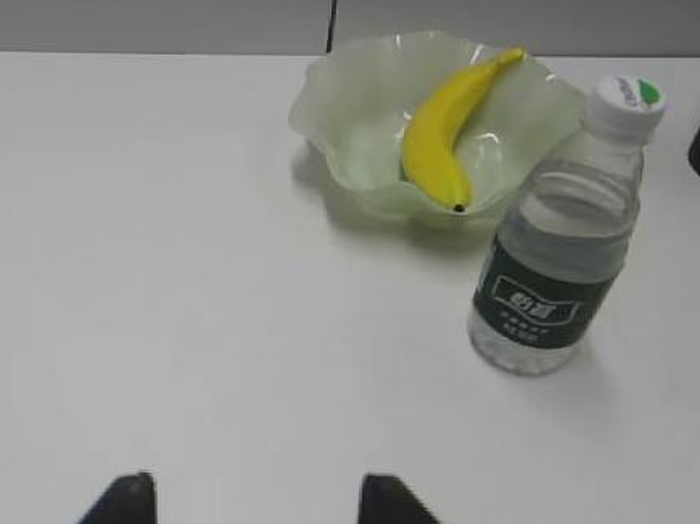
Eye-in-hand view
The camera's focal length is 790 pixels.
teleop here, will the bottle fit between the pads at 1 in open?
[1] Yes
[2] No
2
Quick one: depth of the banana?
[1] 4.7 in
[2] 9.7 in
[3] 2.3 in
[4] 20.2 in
4
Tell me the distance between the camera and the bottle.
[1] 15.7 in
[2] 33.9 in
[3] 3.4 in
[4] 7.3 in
1
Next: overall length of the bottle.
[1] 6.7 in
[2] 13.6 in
1
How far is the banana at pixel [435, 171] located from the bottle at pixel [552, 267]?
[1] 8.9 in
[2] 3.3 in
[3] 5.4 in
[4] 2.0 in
3
